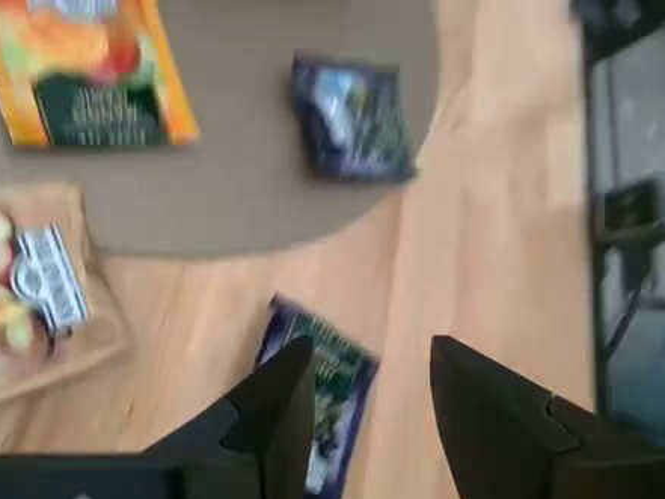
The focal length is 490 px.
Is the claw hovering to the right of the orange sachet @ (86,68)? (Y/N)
Y.
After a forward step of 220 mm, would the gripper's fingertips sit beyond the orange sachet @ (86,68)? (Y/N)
Y.
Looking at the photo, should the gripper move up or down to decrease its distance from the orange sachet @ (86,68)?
Up.
